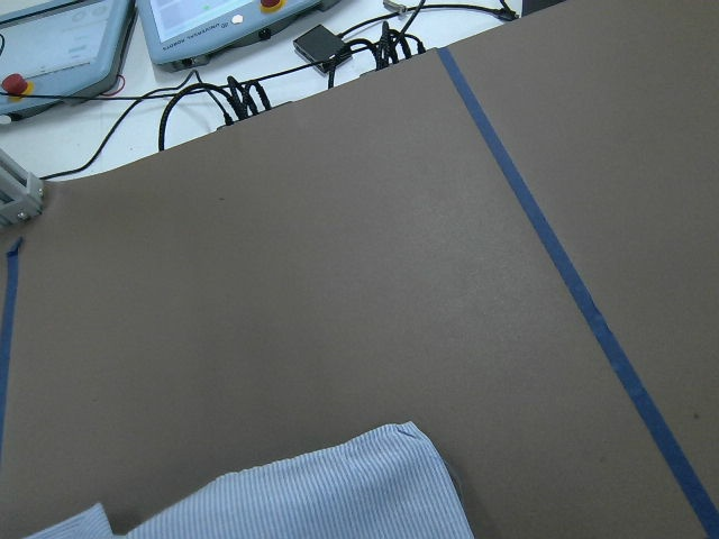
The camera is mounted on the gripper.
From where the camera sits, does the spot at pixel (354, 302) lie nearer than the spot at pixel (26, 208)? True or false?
True
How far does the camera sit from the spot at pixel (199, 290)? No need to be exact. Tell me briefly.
That's 15 inches.
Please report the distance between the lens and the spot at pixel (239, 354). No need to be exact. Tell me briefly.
I'd say 14 inches.
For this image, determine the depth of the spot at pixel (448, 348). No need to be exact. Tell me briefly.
Depth: 13 inches.
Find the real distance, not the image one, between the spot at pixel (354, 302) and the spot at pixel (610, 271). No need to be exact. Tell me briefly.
It's about 6 inches.
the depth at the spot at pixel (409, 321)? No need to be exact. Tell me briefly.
That's 13 inches.
